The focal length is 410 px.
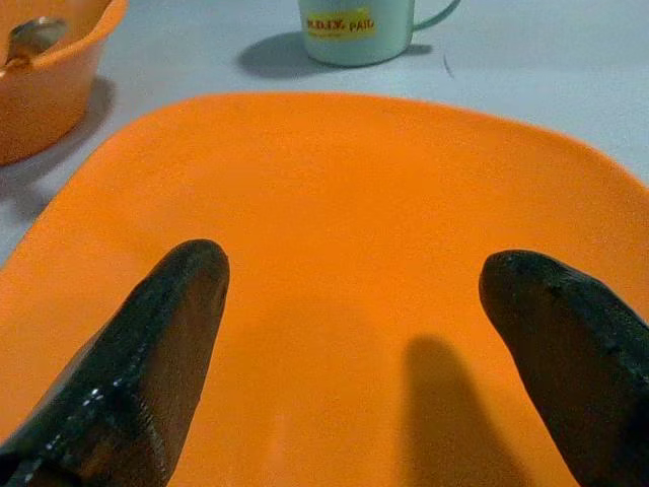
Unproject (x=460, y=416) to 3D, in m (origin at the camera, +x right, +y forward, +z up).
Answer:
(0.034, 0.101, -0.043)

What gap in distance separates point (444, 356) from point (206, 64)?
0.896 feet

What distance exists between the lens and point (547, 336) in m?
0.076

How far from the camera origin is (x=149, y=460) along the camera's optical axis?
0.062 metres

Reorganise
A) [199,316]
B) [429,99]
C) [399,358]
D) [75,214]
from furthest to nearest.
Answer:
[429,99], [75,214], [399,358], [199,316]

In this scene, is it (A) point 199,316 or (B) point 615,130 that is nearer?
(A) point 199,316

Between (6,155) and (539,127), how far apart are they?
0.272m

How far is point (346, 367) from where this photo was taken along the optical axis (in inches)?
4.44

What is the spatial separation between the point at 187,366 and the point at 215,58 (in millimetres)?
286

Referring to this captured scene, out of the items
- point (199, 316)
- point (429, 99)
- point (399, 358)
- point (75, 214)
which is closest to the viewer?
point (199, 316)

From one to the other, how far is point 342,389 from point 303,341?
0.018 m

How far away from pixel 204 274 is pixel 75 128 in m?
0.222

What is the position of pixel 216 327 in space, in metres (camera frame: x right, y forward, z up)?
(-0.025, 0.094, -0.020)

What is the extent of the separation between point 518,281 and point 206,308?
66mm

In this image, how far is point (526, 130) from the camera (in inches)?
7.28

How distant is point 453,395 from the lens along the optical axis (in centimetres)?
10.4

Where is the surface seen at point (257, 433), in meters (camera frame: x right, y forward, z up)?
(-0.017, 0.101, -0.048)

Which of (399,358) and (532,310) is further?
(399,358)

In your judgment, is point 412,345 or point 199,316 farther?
point 412,345

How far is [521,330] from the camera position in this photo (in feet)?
0.280

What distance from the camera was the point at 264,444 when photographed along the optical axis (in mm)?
100

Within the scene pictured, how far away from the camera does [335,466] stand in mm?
96

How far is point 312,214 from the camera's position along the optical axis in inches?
6.49
